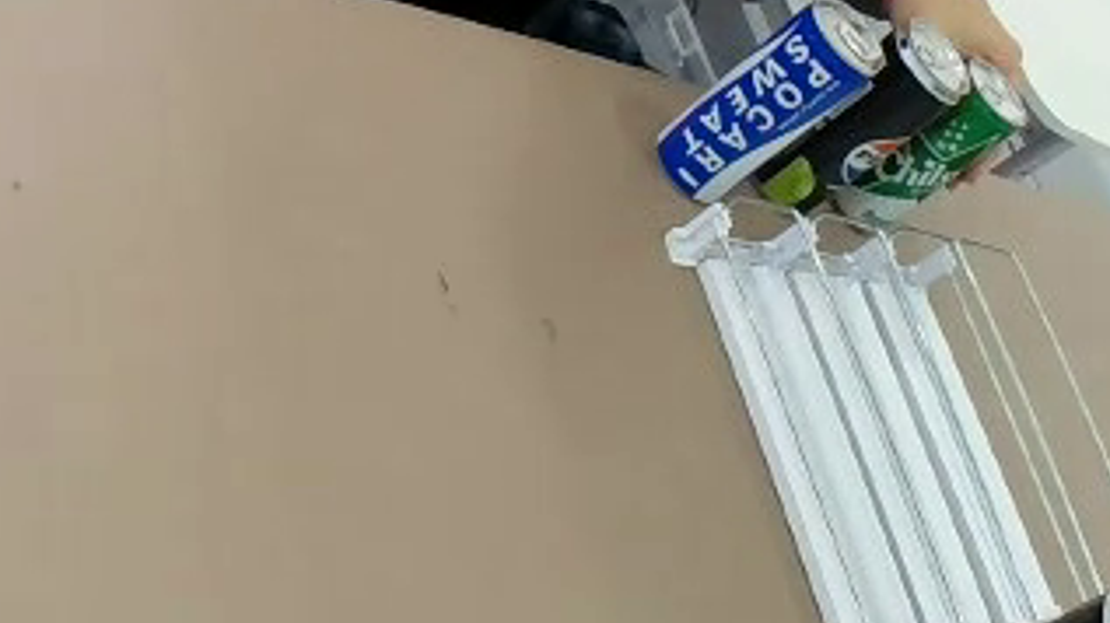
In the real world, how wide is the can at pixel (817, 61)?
0.051 metres
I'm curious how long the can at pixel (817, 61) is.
0.140 metres
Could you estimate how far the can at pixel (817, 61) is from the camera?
0.638 metres
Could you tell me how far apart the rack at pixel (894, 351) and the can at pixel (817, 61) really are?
0.205 metres
